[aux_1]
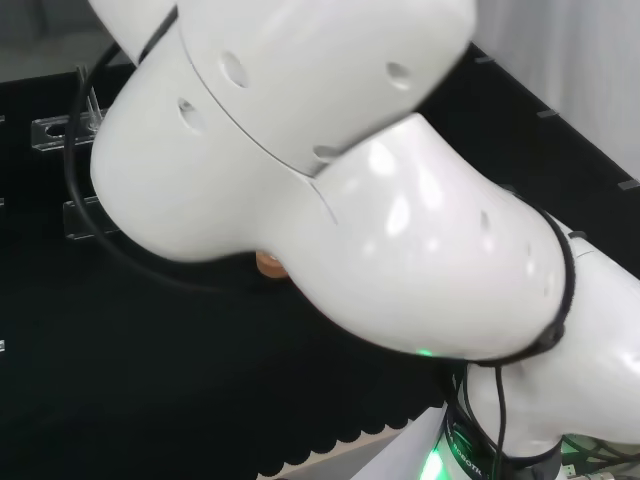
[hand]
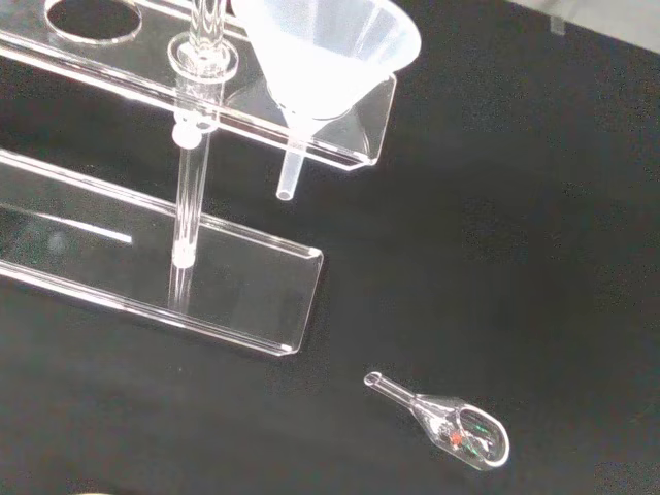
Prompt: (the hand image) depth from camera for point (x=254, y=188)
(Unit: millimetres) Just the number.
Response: 530

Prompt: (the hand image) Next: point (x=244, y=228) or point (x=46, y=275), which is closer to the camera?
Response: point (x=46, y=275)

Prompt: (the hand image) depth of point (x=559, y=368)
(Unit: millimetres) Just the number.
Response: 498

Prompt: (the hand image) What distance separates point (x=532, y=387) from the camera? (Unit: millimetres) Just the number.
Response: 481

